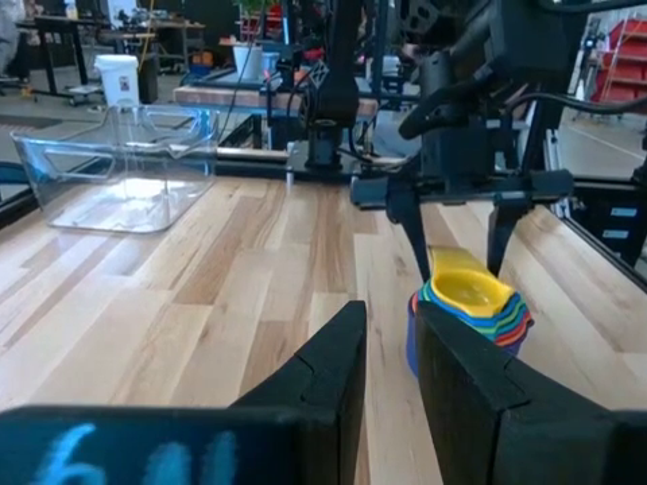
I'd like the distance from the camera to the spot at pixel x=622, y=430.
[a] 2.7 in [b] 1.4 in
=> [b]
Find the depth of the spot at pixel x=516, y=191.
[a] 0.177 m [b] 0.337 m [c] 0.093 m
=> [b]
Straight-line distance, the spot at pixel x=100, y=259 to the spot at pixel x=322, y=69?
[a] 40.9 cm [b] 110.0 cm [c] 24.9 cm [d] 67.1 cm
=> [a]
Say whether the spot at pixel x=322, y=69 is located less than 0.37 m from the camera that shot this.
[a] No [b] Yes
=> [a]
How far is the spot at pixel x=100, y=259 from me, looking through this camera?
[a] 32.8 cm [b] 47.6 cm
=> [b]
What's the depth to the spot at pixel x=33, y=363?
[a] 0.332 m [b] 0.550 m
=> [a]
